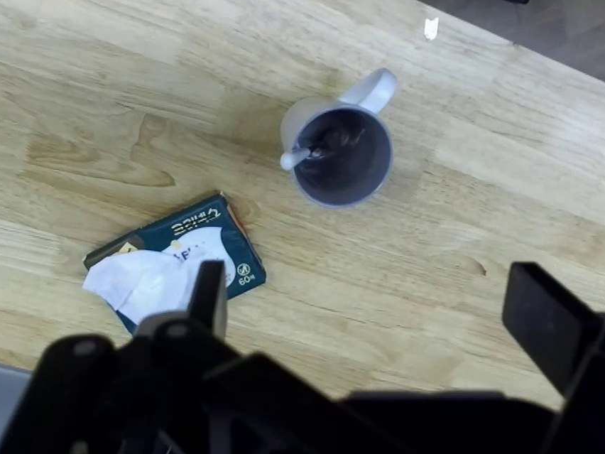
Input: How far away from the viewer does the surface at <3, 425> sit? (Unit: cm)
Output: That's 112.7 cm.
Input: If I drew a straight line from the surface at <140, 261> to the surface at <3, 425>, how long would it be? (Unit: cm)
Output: roughly 88.0 cm
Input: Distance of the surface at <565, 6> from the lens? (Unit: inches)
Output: The surface at <565, 6> sits about 48.1 in away.
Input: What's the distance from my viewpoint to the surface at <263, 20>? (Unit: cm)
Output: The depth is 48.9 cm.
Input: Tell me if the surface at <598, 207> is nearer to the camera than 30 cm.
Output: no
